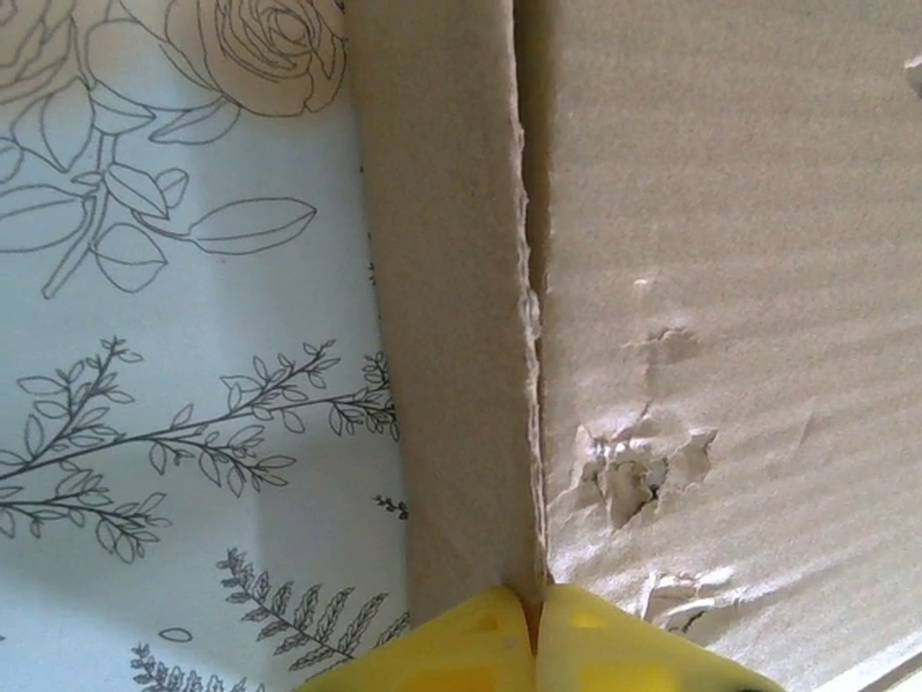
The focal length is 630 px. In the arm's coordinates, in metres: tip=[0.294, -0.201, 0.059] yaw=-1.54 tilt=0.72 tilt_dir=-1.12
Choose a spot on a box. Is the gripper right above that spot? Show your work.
Box: pixel (705, 250)
Spot straight below the gripper: (450, 565)
Offset right in the image: about 0.043 m
Offset up in the image: about 0.055 m
Image right, in the arm's axes = (cos(yaw), sin(yaw)) = (cos(-1.54), sin(-1.54)) = (0.031, -1.000)
Image up, in the arm's axes = (-sin(yaw), cos(yaw)) = (1.000, 0.031)
Move = offset right * image right + offset up * image up = 0.043 * (0.031, -1.000) + 0.055 * (1.000, 0.031) = (0.056, -0.041) m
New position = tip + move = (0.294, -0.201) + (0.056, -0.041) = (0.350, -0.242) m
Distance to move = sqrt(0.056^2 + (-0.041)^2) = 0.069 m
Lined up (within 0.02 m)? 0.069 >= 0.02, so no
